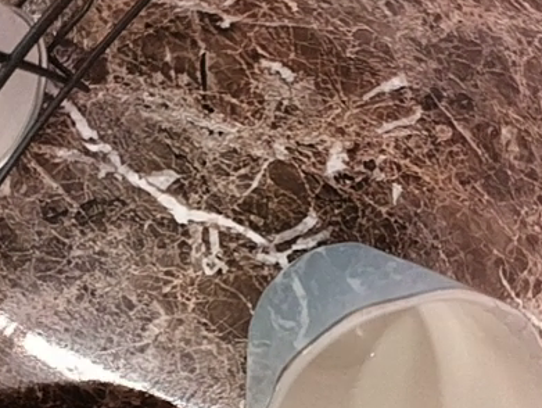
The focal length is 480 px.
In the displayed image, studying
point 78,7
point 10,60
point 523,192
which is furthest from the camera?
point 523,192

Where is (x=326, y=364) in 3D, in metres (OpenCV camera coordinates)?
(0.025, 0.071, 0.202)

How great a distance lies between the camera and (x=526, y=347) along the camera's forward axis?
102 millimetres

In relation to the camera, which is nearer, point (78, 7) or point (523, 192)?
point (78, 7)

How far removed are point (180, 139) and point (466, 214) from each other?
13.5 cm

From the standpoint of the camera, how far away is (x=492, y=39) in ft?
0.680

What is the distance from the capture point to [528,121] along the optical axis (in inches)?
8.35

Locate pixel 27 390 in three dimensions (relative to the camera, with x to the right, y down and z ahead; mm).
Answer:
(-122, 91, 202)

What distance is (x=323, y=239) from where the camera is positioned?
0.683ft

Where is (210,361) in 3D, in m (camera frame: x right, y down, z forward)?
(-0.028, 0.072, 0.208)

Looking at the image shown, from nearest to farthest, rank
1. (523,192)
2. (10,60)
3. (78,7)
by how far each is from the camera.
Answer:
1. (10,60)
2. (78,7)
3. (523,192)

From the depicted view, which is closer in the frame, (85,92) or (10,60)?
(10,60)

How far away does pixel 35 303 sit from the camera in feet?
0.653

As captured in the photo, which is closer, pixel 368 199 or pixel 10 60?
pixel 10 60

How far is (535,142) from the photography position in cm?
21.3

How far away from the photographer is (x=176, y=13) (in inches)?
7.65

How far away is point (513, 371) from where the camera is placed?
109 mm

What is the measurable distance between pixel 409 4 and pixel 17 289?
22.5 cm

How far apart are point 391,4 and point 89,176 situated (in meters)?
0.156

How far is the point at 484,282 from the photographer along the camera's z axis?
217mm

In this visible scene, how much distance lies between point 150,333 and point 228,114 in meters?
0.103

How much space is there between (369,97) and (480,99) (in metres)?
0.056

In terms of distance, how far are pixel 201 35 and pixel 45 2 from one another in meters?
0.076
